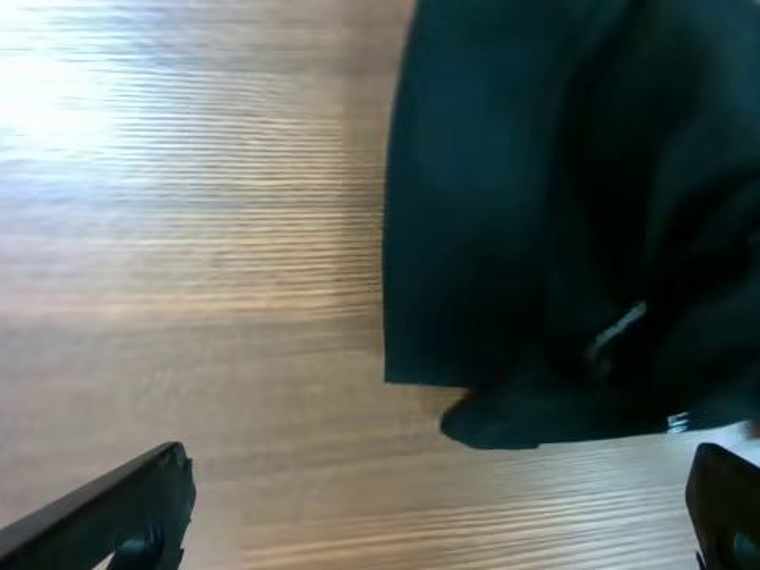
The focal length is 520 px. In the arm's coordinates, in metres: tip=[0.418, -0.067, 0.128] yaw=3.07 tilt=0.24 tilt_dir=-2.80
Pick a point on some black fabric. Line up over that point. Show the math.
Black fabric: at (659, 159)
Spot straight below the gripper: (371, 250)
Gap right in the image ≈ 0.107 m
Gap up in the image ≈ 0.043 m
Image right, in the arm's axes = (cos(yaw), sin(yaw)) = (cos(3.07), sin(3.07)) = (-0.997, 0.072)
Image up, in the arm's axes = (-sin(yaw), cos(yaw)) = (-0.072, -0.997)
Move = gap right * image right + gap up * image up = 0.107 * (-0.997, 0.072) + 0.043 * (-0.072, -0.997) = (-0.110, -0.035) m
Target = tip + move = (0.418, -0.067) + (-0.110, -0.035) = (0.308, -0.102) m
Distance to move = sqrt((-0.110)^2 + (-0.035)^2) = 0.115 m
Already lined up (within 0.02 m)? 0.115 >= 0.02, so no
